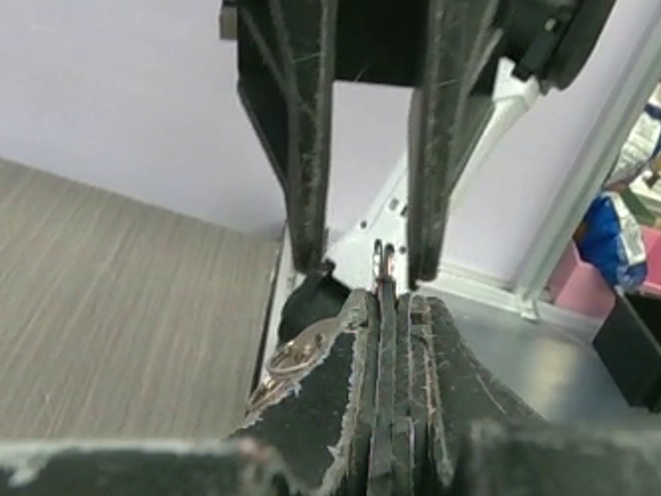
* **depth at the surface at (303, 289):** 56 centimetres
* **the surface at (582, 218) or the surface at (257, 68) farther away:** the surface at (582, 218)
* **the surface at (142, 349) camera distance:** 67 centimetres
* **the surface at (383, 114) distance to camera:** 84 centimetres
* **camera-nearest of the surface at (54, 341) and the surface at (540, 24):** the surface at (540, 24)
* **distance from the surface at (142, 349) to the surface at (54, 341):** 7 centimetres
